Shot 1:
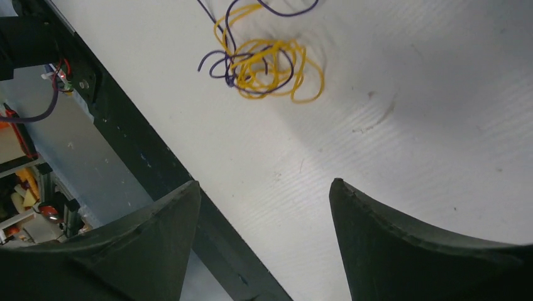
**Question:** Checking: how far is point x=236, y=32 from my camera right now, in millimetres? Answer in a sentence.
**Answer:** The camera is separated from point x=236, y=32 by 218 mm.

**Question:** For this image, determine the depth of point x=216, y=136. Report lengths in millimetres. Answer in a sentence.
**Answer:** The distance between the camera and point x=216, y=136 comes out to 288 mm.

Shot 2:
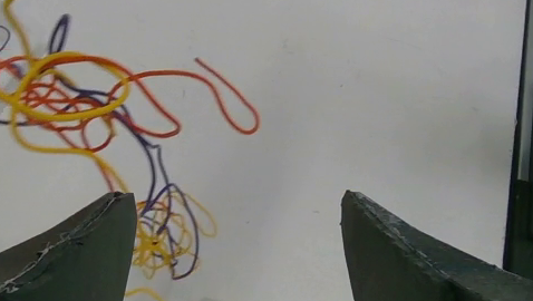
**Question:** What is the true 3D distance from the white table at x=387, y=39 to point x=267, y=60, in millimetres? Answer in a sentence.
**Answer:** The white table at x=387, y=39 and point x=267, y=60 sit about 149 mm from each other.

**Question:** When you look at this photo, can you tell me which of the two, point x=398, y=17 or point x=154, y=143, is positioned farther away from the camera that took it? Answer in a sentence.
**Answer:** Given point x=398, y=17 and point x=154, y=143, the farther one from the lens is point x=398, y=17.

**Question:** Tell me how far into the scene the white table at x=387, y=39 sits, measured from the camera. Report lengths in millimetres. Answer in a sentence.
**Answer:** From where the picture was taken, the white table at x=387, y=39 is about 577 mm away.

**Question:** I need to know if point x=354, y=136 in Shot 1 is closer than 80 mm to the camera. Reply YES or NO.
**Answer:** NO

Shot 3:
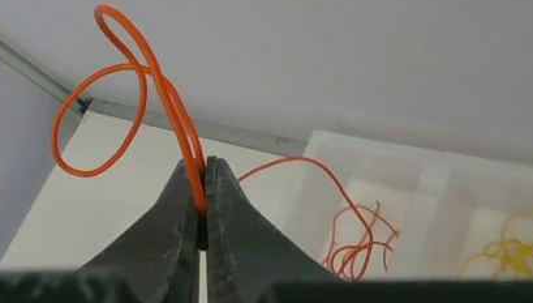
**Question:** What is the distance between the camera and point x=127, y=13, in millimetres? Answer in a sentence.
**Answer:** From where the picture was taken, point x=127, y=13 is about 519 mm away.

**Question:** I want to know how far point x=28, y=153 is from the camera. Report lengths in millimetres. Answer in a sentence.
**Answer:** Measured from the camera, point x=28, y=153 is 851 mm away.

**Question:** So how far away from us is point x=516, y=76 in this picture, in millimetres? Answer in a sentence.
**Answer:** Seen from the camera, point x=516, y=76 lies at a depth of 360 mm.

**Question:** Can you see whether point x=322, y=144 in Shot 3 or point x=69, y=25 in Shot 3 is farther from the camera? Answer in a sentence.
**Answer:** Of point x=322, y=144 in Shot 3 and point x=69, y=25 in Shot 3, the more distant from the viewpoint is point x=69, y=25 in Shot 3.

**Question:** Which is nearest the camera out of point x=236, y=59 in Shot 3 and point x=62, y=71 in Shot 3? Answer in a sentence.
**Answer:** Comparing how far point x=236, y=59 in Shot 3 and point x=62, y=71 in Shot 3 are from the camera, the nearer is point x=236, y=59 in Shot 3.

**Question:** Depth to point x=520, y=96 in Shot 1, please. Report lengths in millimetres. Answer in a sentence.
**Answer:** The distance between the lens and point x=520, y=96 in Shot 1 is 140 mm.

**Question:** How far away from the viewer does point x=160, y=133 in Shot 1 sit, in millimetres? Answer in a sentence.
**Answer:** Looking through the camera, point x=160, y=133 in Shot 1 is about 344 mm away.

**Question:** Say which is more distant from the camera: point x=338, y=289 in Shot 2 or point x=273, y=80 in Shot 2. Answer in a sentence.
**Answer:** When point x=338, y=289 in Shot 2 and point x=273, y=80 in Shot 2 are compared by camera distance, the farther is point x=273, y=80 in Shot 2.

